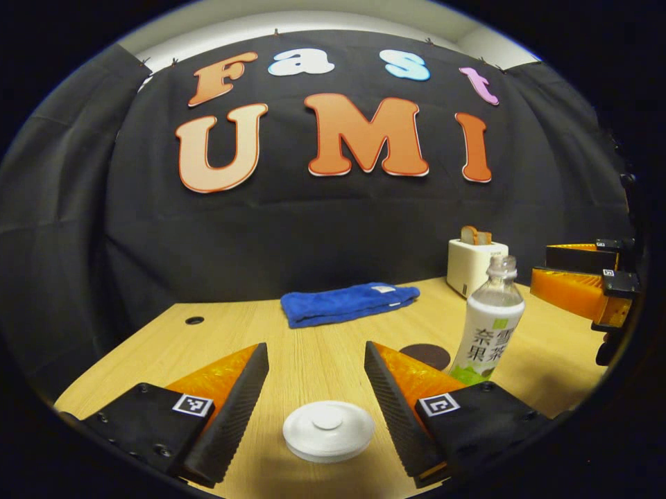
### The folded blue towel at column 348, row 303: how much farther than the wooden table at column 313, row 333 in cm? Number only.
7.6

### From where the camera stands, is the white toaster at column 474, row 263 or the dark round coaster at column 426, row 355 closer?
dark round coaster

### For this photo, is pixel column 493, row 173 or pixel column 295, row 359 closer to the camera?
pixel column 295, row 359

